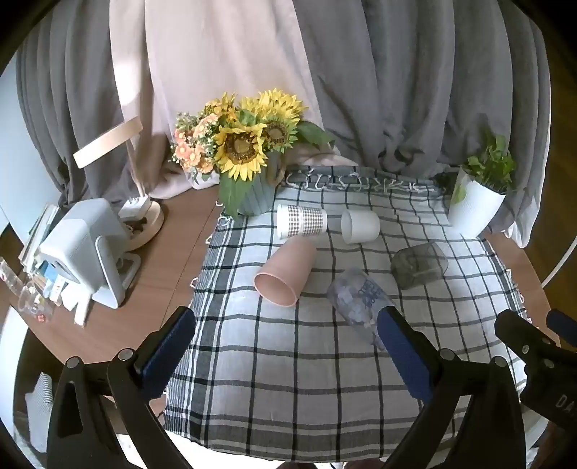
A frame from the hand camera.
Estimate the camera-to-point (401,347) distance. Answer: About 7.6 centimetres.
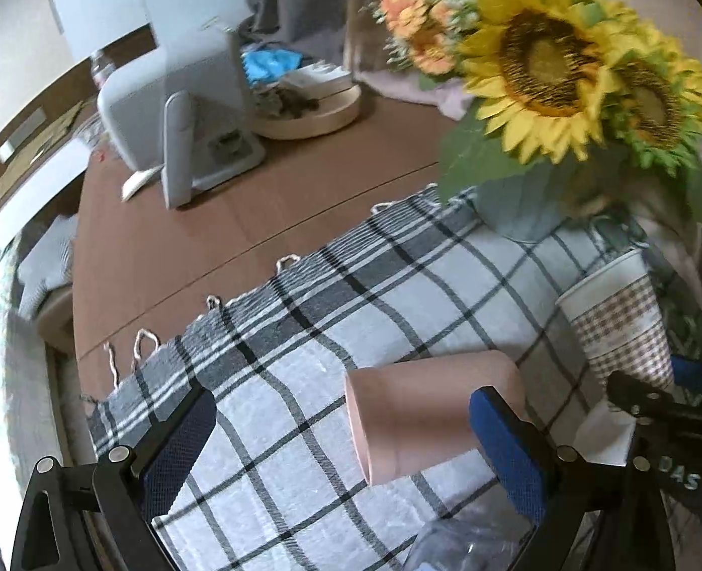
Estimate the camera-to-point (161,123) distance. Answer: About 23.3 centimetres.
